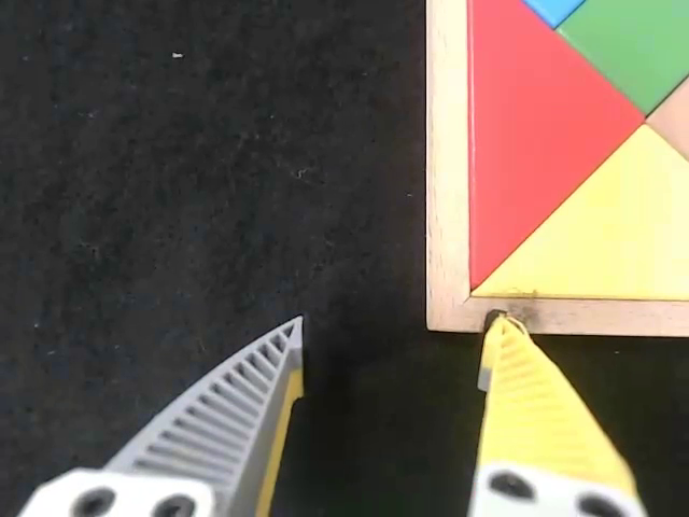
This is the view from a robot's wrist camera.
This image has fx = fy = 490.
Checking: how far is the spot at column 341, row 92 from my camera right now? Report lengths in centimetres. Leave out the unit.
14.1
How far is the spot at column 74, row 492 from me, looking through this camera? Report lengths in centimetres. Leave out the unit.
6.9
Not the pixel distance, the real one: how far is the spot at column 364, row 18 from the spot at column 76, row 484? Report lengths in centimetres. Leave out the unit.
13.3
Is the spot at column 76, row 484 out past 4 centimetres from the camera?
Yes.
